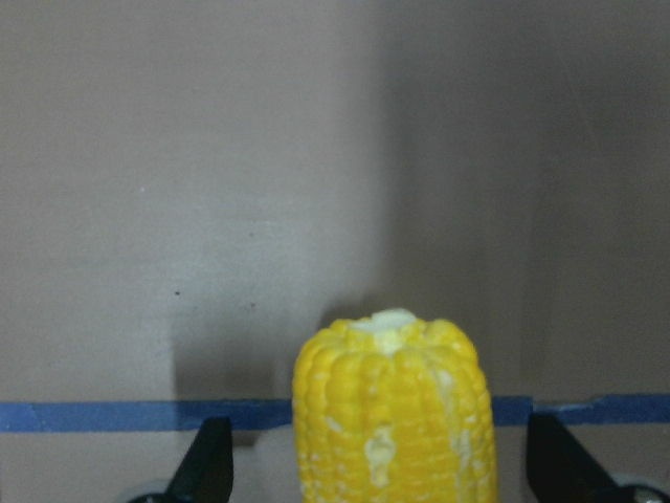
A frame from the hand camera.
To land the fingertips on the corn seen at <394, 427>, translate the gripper 0.0 cm right, 2.6 cm up and 5.3 cm back.
